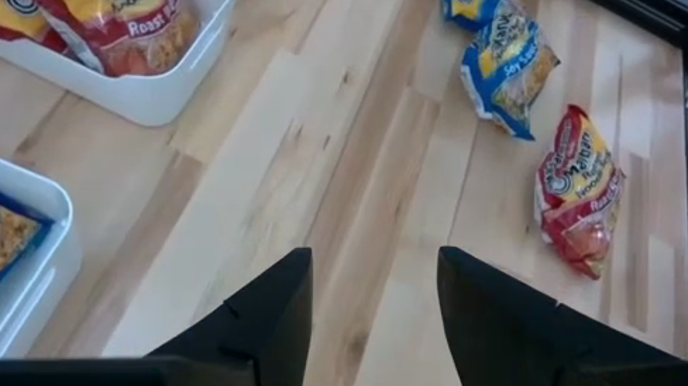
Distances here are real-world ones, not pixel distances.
How far apart, point to point, are the spot at 253,148 and the spot at 136,259? 0.132 m
what depth is the spot at 563,295 at 0.435 m
So which is further, the spot at 238,323 or the spot at 253,148? The spot at 253,148
Compute the depth of the spot at 116,47 in camera coordinates. 0.322 m
whether the spot at 136,259 is farther from the viewer than the spot at 673,199
Return a boolean. False
is the spot at 465,137 further away than 0.9 m from cam
Return a boolean. False
distance from the spot at 563,295 to the spot at 673,199? 0.224 m
